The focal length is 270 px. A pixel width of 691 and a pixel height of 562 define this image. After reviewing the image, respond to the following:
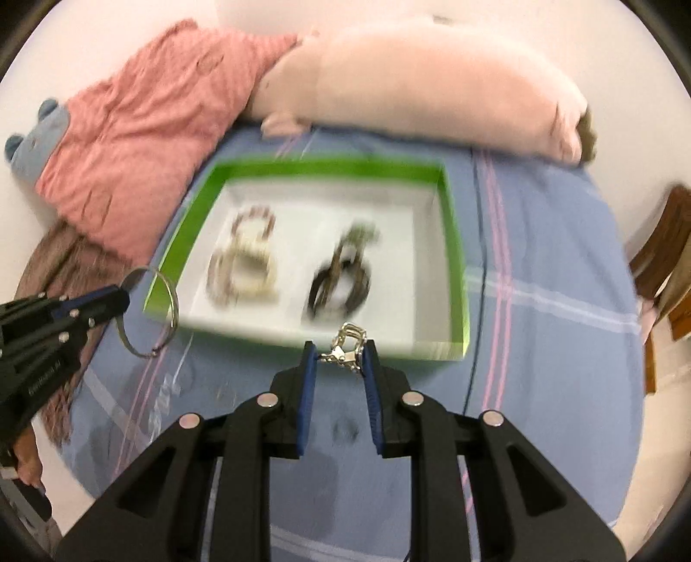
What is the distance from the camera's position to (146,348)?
0.827ft

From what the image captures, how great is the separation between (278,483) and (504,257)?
1.138 ft

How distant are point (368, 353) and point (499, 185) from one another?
1.234 feet

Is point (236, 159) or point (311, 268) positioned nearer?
point (311, 268)

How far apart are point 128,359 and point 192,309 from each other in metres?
0.119

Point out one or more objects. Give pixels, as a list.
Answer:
- small gold ornament (348, 344)

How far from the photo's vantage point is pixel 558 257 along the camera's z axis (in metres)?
0.275

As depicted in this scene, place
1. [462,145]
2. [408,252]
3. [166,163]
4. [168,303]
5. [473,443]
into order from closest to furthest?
[473,443], [168,303], [408,252], [166,163], [462,145]

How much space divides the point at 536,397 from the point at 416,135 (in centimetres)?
41.7

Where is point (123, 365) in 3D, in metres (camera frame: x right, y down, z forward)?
(-0.277, 0.105, 0.241)

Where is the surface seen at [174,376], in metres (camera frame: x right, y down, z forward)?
(-0.183, 0.103, 0.236)

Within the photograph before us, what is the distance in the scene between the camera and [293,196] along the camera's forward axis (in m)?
0.328

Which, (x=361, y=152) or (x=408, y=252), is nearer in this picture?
(x=408, y=252)

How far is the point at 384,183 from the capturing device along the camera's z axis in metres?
0.292

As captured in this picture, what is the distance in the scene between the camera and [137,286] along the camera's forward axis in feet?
0.960

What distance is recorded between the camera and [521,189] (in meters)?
0.338

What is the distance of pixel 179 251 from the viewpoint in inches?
9.64

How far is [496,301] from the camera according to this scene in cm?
25.5
